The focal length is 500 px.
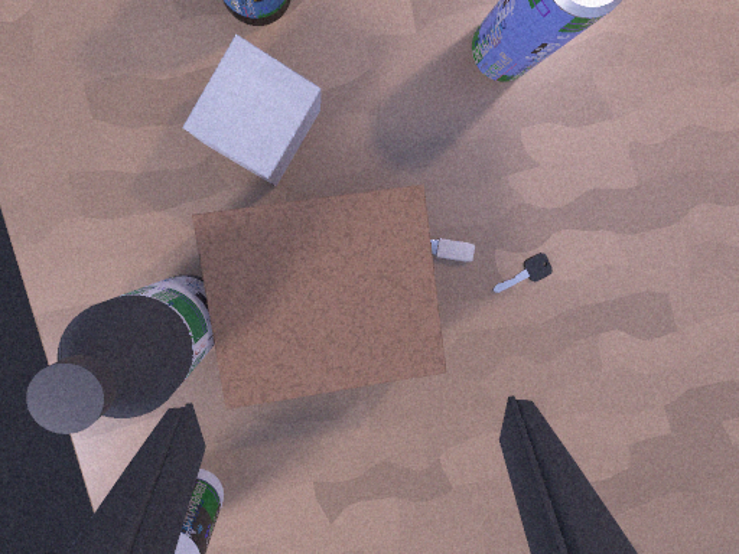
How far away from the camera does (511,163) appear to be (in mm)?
415

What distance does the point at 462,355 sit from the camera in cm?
42.7

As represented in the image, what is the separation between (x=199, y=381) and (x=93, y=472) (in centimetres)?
11.3

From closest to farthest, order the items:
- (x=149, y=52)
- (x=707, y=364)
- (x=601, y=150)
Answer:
(x=149, y=52), (x=601, y=150), (x=707, y=364)

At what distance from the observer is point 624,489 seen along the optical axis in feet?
1.500

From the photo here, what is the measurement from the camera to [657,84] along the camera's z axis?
421 mm

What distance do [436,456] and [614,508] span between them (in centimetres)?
17.7

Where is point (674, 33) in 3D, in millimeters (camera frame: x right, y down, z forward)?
(256, -204, 418)

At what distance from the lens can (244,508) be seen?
1.378ft

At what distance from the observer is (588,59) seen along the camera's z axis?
16.24 inches

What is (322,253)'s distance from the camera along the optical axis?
32.4 centimetres

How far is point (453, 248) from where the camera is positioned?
0.408m

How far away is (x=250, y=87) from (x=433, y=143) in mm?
154

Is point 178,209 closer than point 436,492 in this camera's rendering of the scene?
Yes

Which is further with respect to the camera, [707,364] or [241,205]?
[707,364]

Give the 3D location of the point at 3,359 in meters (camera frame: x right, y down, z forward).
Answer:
(-0.947, 0.215, 1.289)

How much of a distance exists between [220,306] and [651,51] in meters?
0.405
